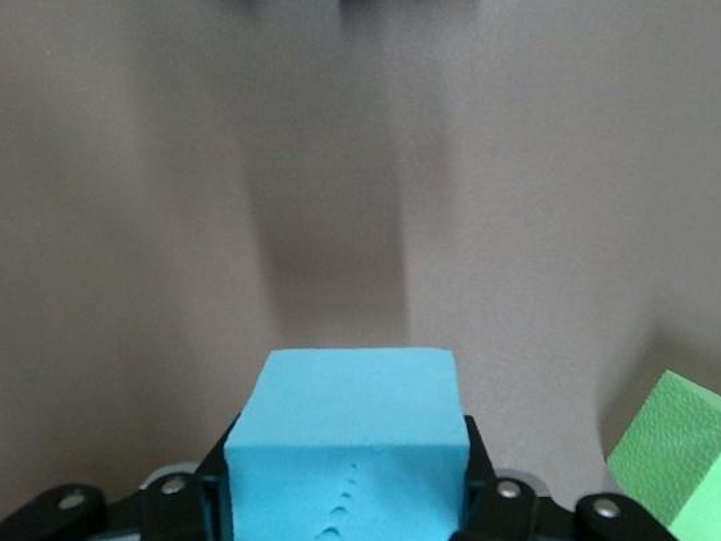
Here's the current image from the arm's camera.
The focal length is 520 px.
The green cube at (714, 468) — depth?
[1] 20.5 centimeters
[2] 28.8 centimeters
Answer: 1
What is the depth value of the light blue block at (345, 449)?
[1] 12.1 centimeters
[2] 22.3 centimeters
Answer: 1
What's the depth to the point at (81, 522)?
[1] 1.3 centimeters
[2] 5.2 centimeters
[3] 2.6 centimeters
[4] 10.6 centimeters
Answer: 4
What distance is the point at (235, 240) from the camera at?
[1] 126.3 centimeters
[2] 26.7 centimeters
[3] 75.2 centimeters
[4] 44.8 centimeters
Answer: 2
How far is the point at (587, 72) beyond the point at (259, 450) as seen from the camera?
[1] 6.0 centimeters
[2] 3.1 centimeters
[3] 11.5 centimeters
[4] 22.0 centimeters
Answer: 3
